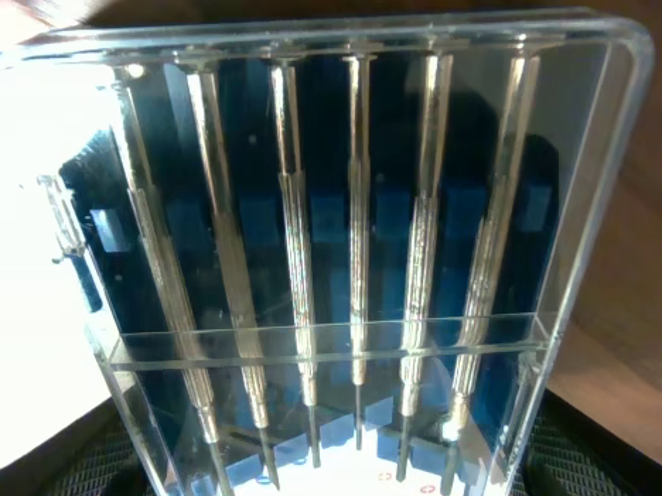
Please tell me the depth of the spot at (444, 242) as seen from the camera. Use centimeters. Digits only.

6.1

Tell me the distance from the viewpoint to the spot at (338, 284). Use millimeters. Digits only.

63

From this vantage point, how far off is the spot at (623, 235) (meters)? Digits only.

0.082

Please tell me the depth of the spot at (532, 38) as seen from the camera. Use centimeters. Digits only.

5.2

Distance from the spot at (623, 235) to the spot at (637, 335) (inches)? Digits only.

1.1

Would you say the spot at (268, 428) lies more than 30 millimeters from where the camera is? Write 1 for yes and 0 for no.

1

